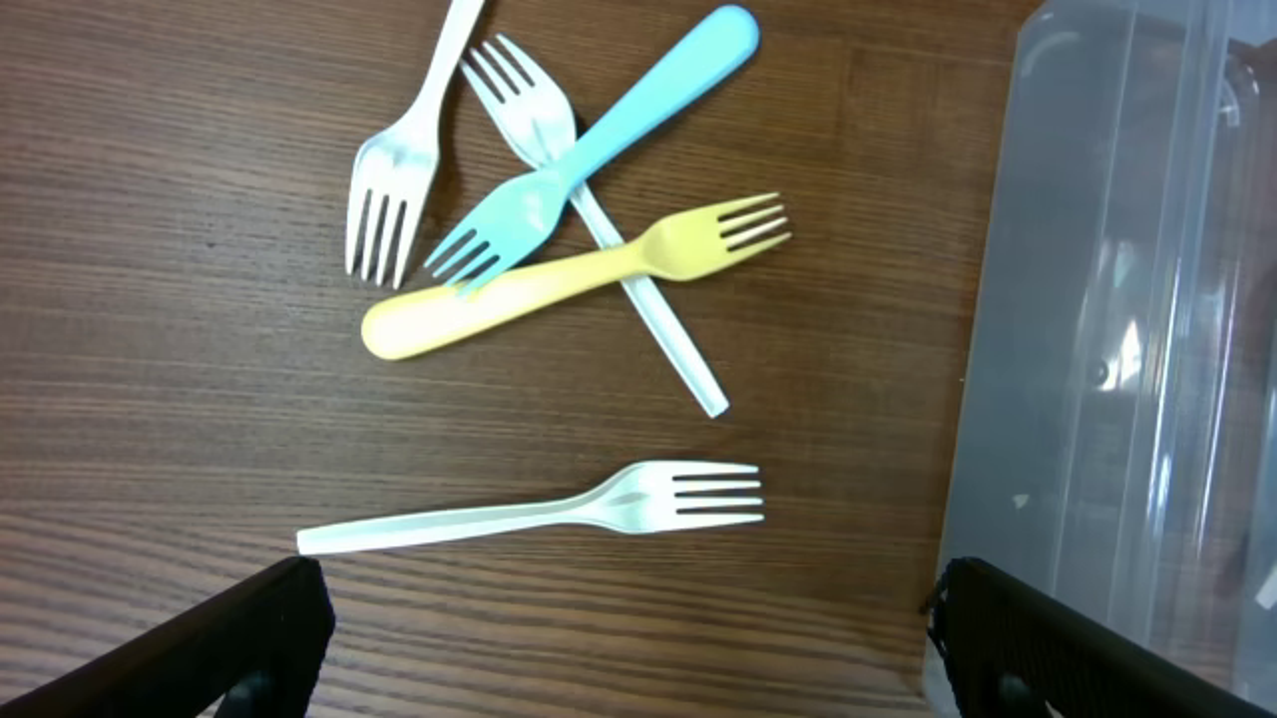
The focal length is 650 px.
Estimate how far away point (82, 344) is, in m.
0.227
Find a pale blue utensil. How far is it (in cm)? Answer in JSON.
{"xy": [507, 228], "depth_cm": 23.1}
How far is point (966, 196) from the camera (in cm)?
26.2
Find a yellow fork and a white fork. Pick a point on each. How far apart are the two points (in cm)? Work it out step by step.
Yellow fork: pixel (424, 320), depth: about 23.3 cm
White fork: pixel (641, 501), depth: about 24.1 cm
Offset in the image plane: about 10.3 cm
Depth offset = 24.1 - 23.3 = 0.8 cm
Distance = sqrt(offset in the image plane^2 + depth offset^2) = sqrt(10.3^2 + 0.8^2) = 10.3 cm
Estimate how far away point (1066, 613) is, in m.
0.074
